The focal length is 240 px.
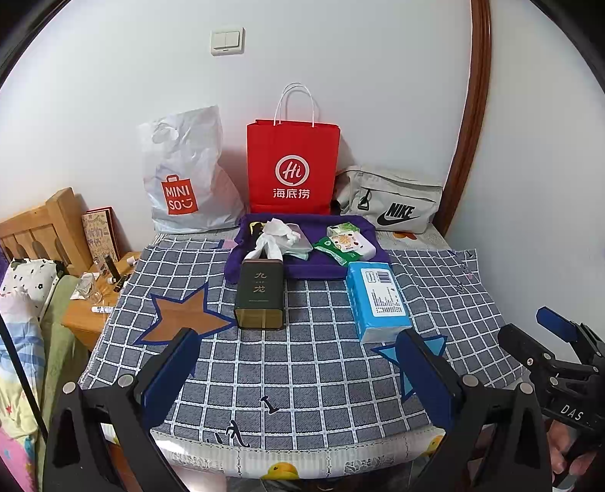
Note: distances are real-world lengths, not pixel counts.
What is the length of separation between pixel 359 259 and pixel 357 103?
45.3 centimetres

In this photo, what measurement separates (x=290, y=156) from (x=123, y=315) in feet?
1.686

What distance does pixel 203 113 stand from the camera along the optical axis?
40.1 cm

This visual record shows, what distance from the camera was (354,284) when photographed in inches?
16.62

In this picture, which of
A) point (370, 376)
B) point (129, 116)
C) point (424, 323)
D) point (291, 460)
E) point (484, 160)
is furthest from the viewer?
point (484, 160)

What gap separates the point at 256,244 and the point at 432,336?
0.410 meters

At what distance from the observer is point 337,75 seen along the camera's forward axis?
0.528 metres

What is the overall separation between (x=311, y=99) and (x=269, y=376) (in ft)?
2.173

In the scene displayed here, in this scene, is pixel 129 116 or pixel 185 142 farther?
pixel 129 116

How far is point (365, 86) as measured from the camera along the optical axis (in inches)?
21.73

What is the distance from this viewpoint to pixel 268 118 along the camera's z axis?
1.929ft

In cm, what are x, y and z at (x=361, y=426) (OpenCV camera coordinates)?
(8.7, 25.6, 25.6)

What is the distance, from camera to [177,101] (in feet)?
1.663

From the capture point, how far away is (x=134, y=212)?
683 mm

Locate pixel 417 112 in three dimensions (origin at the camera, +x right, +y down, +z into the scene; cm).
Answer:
(36.5, -43.2, 60.1)

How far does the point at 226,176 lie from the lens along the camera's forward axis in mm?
548

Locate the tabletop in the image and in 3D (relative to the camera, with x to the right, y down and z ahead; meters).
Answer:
(301,380), at (0.000, 0.203, 0.315)
